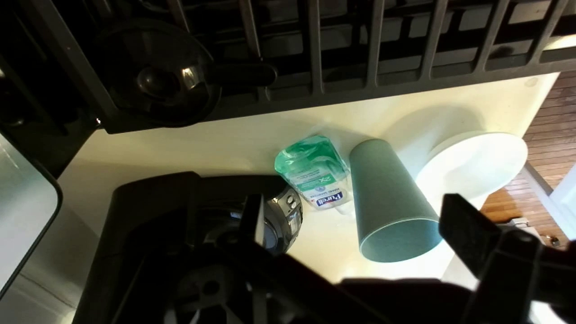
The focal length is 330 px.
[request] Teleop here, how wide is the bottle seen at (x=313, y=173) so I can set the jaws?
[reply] 6.7 centimetres
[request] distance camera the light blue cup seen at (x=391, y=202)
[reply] 32.5 centimetres
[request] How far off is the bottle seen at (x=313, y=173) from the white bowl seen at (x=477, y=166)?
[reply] 23.3 centimetres
